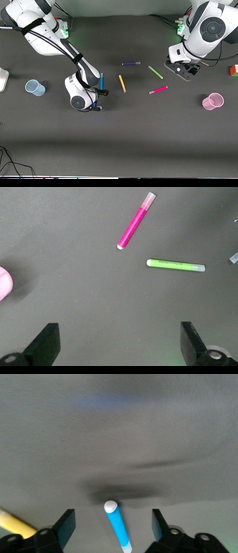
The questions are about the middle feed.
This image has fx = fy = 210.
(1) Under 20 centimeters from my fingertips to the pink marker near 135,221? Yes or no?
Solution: No.
